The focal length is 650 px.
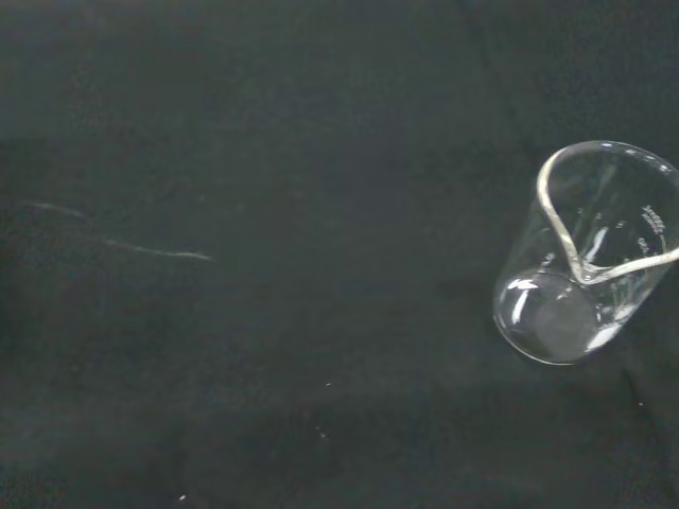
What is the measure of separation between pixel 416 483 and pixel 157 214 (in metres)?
0.186

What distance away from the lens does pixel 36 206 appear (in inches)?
13.42

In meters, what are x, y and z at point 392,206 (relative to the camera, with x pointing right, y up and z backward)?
(0.027, 0.027, -0.352)

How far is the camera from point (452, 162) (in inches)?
14.67

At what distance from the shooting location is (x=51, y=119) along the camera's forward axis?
1.234 feet

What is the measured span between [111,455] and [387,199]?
0.609ft

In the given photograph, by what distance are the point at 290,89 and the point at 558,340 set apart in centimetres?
21.9

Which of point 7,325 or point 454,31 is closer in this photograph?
point 7,325

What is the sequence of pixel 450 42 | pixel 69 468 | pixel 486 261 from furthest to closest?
pixel 450 42 > pixel 486 261 > pixel 69 468

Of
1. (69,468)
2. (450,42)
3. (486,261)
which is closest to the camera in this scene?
(69,468)

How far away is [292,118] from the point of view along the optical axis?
0.387 metres

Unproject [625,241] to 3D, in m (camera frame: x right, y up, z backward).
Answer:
(0.128, 0.006, -0.296)

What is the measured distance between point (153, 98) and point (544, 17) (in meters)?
0.271

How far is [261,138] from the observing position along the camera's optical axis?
0.377 meters

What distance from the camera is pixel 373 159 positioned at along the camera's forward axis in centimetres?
37.1

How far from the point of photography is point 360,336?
30.8cm

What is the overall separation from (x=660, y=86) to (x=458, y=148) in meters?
0.147

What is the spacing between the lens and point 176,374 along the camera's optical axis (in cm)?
29.2

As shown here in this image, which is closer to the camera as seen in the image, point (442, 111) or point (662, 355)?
point (662, 355)

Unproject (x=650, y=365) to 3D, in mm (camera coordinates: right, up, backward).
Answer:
(146, -52, -311)

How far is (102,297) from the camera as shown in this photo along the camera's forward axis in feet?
1.025

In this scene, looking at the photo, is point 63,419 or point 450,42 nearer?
point 63,419

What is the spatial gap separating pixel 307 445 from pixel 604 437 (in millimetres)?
134
